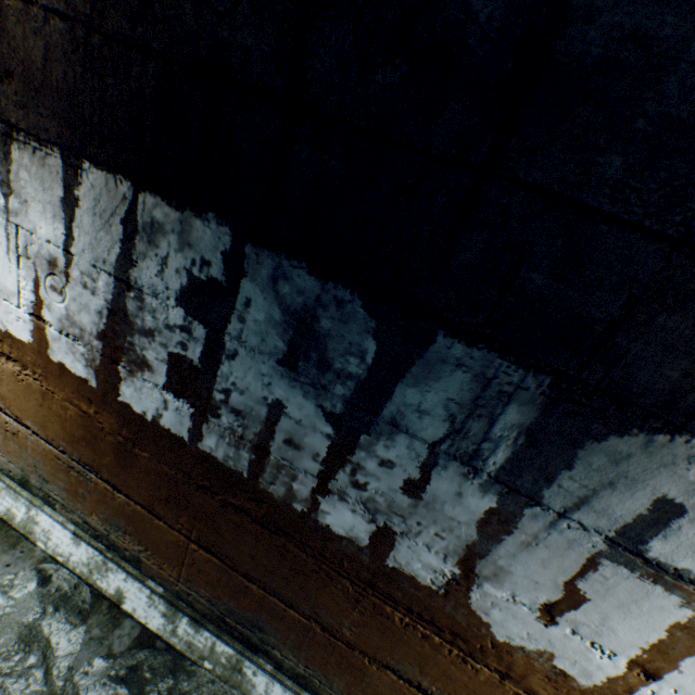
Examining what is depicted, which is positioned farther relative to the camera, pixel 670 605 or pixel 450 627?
pixel 450 627

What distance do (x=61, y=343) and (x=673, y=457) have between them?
78.8 inches

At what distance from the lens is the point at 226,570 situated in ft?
4.85

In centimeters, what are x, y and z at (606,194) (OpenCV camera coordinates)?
(50, -30, 68)

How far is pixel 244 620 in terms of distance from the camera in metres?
1.54

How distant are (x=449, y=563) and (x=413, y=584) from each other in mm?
170

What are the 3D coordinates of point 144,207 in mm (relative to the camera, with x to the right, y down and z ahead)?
(-623, -429, 1068)

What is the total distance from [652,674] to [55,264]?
90.2 inches

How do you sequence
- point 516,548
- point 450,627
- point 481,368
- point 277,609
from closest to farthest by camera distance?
point 481,368 → point 516,548 → point 450,627 → point 277,609

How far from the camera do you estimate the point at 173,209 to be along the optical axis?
1036 mm

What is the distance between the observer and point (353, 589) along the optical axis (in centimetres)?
126

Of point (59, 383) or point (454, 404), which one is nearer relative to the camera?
point (454, 404)

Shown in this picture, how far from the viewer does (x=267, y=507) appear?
1.28m

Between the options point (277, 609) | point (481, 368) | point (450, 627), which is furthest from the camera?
point (277, 609)

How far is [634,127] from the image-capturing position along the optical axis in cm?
62

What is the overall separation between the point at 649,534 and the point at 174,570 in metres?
1.81

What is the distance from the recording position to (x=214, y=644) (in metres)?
1.62

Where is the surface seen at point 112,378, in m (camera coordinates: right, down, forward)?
(-0.92, 0.12, 1.35)

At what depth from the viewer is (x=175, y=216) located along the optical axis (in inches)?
41.0

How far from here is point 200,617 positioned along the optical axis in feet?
5.38

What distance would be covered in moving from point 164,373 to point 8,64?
3.46ft

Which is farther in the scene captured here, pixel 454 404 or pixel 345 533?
pixel 345 533

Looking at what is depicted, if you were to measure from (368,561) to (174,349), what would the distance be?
99cm
